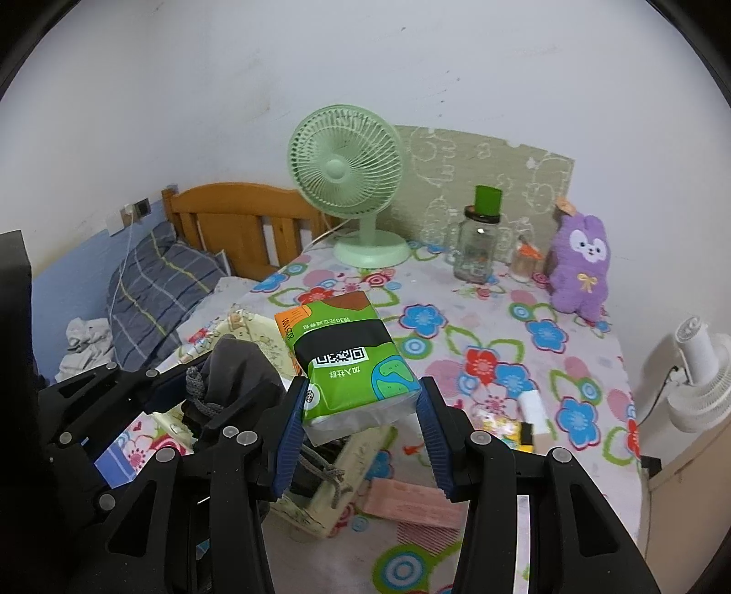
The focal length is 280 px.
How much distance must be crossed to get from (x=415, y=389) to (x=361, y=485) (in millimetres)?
192

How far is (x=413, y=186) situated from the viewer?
60.6 centimetres

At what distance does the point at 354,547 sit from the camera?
0.612 feet

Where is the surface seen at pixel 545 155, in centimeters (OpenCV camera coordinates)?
(37.6, -32.6, 42.3)

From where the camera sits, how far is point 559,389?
31.1cm

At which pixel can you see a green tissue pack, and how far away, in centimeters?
[352, 361], 11.4 centimeters

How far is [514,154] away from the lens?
456mm

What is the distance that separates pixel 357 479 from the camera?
0.663 feet

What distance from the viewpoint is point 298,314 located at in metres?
0.14

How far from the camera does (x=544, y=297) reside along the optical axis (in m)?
0.48

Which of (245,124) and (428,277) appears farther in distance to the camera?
(245,124)

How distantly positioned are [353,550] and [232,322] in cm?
26.6

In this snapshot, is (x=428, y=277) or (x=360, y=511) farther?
(x=428, y=277)

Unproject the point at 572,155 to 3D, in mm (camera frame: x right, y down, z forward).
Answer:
(431, -325, 390)

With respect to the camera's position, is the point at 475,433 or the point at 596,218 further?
the point at 596,218

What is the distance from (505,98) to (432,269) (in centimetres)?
41.4

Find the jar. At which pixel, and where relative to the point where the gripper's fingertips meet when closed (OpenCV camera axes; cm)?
(478, 247), offset (20.9, -15.7, 34.6)

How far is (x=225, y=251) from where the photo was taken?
1001 mm

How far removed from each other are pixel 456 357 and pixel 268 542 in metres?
0.32
